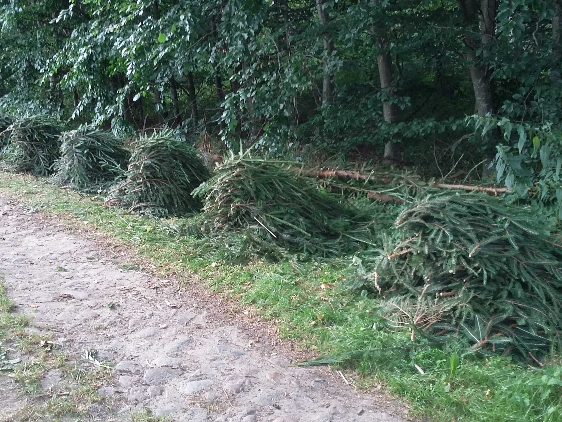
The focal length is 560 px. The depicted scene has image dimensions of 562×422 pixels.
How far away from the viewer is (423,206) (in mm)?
4612

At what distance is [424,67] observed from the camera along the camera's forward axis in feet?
28.4

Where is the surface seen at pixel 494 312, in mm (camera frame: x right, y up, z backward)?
(1527, -730, -4092)

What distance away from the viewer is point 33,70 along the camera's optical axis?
13.5m

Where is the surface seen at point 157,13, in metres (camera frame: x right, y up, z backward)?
(-2.15, 3.42, -9.55)

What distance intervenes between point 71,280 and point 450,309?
335 centimetres

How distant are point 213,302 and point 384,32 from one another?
481 centimetres

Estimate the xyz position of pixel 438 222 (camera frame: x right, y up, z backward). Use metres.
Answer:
(1.24, -0.09, -4.49)

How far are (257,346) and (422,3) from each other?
19.1ft

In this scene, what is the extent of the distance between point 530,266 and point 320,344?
1702 millimetres

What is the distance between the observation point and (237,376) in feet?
11.8

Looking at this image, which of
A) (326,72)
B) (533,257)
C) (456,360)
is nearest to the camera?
(456,360)

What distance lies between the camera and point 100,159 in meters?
9.26

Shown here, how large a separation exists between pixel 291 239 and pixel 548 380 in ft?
9.81

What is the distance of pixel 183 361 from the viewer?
3.77 metres

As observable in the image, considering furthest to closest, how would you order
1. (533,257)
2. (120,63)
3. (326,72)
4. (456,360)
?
(120,63) → (326,72) → (533,257) → (456,360)

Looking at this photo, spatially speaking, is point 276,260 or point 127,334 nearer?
point 127,334

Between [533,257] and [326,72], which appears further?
[326,72]

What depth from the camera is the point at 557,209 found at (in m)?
5.81

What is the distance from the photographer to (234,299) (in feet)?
15.8

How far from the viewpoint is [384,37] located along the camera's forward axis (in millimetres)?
7940

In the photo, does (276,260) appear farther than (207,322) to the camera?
Yes

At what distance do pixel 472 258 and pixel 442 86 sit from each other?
7222 millimetres
